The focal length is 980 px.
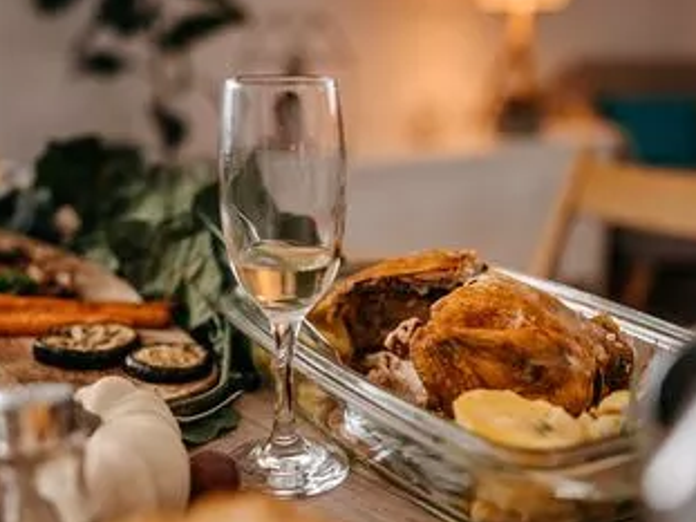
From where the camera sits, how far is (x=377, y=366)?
2.25 feet

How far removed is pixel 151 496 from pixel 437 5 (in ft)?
12.9

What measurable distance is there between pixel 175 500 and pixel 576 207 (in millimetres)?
1165

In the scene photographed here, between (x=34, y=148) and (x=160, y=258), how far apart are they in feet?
8.55

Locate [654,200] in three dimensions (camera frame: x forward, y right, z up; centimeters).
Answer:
(155, 48, 9)

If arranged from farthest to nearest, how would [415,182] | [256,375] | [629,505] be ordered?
[415,182] > [256,375] > [629,505]

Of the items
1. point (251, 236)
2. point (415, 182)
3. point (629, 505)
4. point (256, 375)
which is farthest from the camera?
point (415, 182)

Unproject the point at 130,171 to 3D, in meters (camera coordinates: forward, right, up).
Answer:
(1.23, -0.27, 0.11)

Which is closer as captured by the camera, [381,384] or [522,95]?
[381,384]

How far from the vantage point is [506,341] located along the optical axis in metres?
0.62

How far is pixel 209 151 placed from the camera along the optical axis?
383 centimetres

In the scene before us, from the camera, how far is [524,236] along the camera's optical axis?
3.95m

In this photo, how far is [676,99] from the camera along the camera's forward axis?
4.41m

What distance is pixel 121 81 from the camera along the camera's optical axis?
352 cm

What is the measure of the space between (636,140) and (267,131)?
12.6ft

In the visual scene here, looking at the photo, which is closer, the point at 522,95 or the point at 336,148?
the point at 336,148

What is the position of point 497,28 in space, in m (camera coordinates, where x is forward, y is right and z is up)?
(4.42, 0.66, 1.02)

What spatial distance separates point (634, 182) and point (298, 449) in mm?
1059

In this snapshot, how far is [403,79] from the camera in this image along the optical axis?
166 inches

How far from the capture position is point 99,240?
116 centimetres

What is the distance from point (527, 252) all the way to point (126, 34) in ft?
5.73

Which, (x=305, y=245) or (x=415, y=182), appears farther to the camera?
(x=415, y=182)

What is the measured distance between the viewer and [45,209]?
4.32ft
